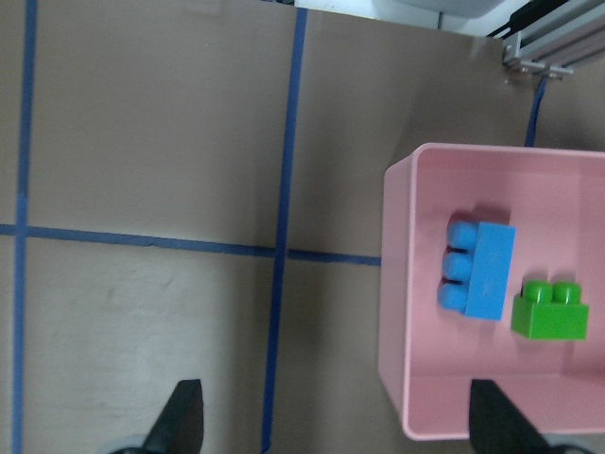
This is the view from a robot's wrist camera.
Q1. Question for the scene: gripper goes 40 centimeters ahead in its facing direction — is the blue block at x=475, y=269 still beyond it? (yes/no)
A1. no

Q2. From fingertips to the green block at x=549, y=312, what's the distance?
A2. From the end effector fingertips to the green block at x=549, y=312 it is 37.4 centimeters.

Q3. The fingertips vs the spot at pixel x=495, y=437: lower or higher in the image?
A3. The fingertips are higher in the image.

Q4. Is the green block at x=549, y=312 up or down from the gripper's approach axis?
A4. In the end effector's frame, pointing straight at the green block at x=549, y=312 requires the gripper to move down.

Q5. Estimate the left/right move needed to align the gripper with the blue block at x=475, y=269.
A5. For the fingers to line up with the blue block at x=475, y=269, the hand should shift 15.7 centimeters right.

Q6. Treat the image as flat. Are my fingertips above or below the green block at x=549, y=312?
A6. In the image, the fingertips are below the green block at x=549, y=312.

